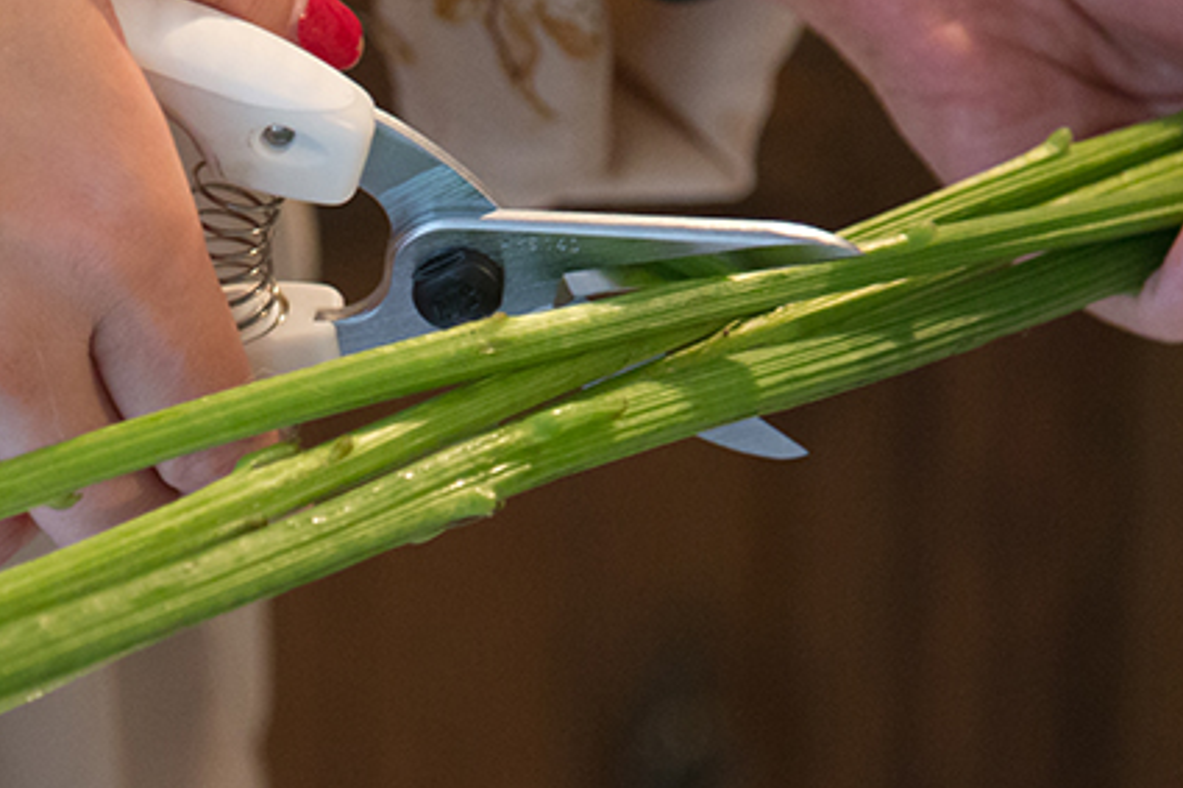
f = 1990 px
camera depth of the pruning shears near (418, 190): 28.7 cm
the metal spring near (240, 249)–the pruning shears near (418, 190) distance: 2.9 cm
the metal spring distance to camera: 29.3 cm
the point at (616, 355) depth estimate: 29.2 cm
the point at (405, 168) z distance from camera: 28.4 cm
true distance the point at (633, 34) to the point at (405, 168): 15.3 cm
the point at (1125, 1) camera range: 38.4 cm
range to the point at (633, 34): 42.5 cm
